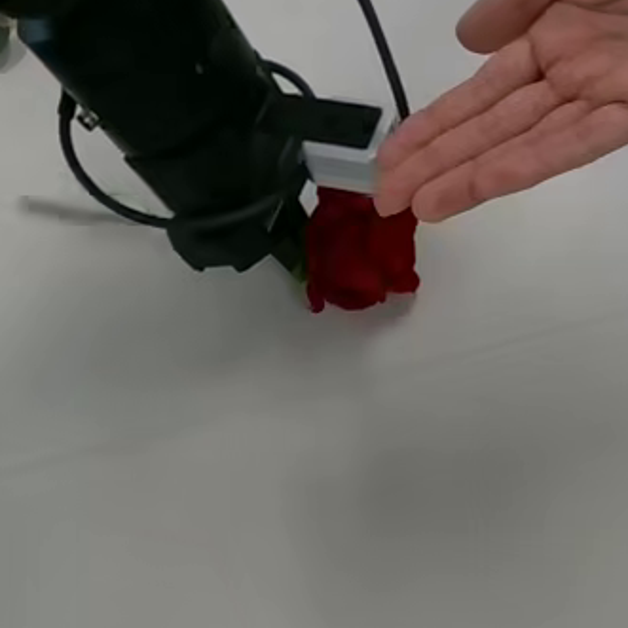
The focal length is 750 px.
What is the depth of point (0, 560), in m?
0.43
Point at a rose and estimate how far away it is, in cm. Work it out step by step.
Location: (348, 253)
Edge pixels: (305, 250), (413, 247)
Apparent size = √((413 - 305)² + (250 - 247)²) = 108 px
True size ≈ 6.5 cm
Distance from the camera = focal length × true size / apparent size = 750 × 6.5 / 108 = 45.1 cm
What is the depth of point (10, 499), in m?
0.44
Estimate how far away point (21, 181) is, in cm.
55.7
